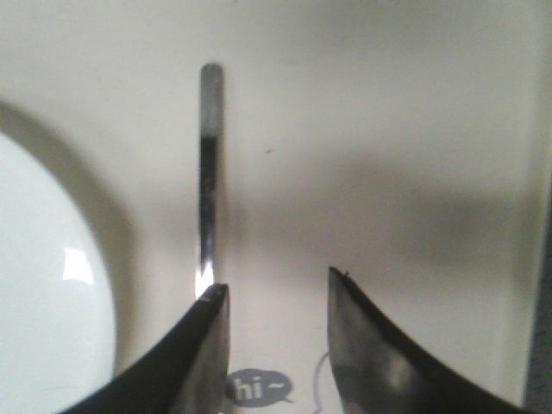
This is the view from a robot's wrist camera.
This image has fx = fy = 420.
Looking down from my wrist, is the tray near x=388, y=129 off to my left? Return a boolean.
False
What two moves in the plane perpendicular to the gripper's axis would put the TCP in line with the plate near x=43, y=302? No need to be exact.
0.10 meters left, 0.04 meters down
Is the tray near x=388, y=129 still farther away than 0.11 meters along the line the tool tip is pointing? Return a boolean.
False
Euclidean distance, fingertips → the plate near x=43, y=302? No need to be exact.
About 0.12 meters
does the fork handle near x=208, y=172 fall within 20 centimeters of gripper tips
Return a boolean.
True
